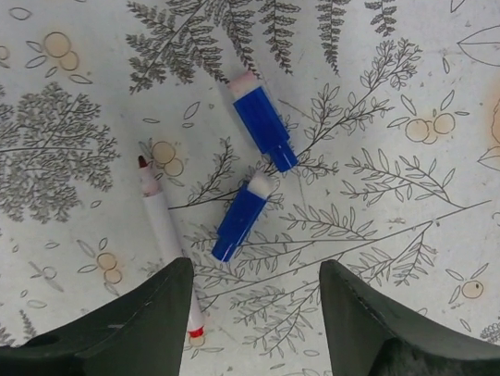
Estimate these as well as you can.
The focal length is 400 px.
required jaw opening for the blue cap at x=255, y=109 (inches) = 0.5
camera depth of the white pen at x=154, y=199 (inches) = 6.7
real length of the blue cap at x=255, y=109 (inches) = 1.3
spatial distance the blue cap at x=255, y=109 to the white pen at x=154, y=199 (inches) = 2.3
